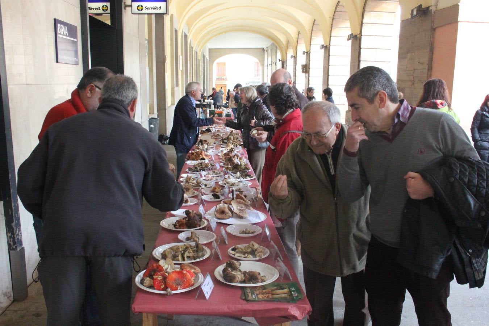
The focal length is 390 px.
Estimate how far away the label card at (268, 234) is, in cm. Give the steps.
Opposite edges: (265, 224), (271, 241)
True span ≈ 10.2 cm
Span in pixels = √((271 - 265)² + (241 - 224)²) = 18 px
Depth = focal length · true span / span in pixels = 390 · 10.2 / 18 = 221.0 cm
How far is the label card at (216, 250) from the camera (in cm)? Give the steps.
Opposite edges: (212, 240), (221, 259)
True span ≈ 11.1 cm
Span in pixels = √((221 - 212)² + (259 - 240)²) = 21 px
Depth = focal length · true span / span in pixels = 390 · 11.1 / 21 = 206.1 cm
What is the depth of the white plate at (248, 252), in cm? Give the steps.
Opposite edges: (230, 256), (266, 247)
True span ≈ 19.3 cm
Span in pixels = √((266 - 230)² + (256 - 247)²) = 37 px
Depth = focal length · true span / span in pixels = 390 · 19.3 / 37 = 203.4 cm
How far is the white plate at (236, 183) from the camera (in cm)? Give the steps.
Opposite edges: (218, 183), (251, 183)
True span ≈ 30.2 cm
Span in pixels = 251 - 218 = 33 px
Depth = focal length · true span / span in pixels = 390 · 30.2 / 33 = 356.9 cm
